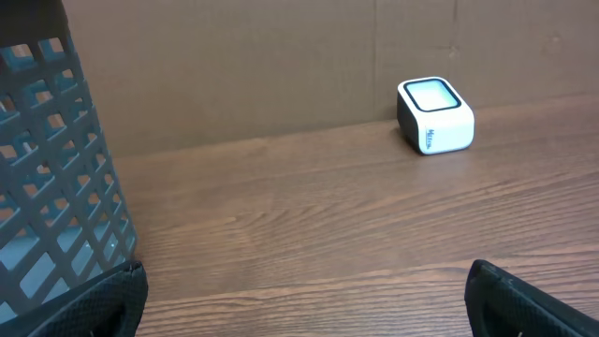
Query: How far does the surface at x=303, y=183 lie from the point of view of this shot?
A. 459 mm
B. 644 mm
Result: A
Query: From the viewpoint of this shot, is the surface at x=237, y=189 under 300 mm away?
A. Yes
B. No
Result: B
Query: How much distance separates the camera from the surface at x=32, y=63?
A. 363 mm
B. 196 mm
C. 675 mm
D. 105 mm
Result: B
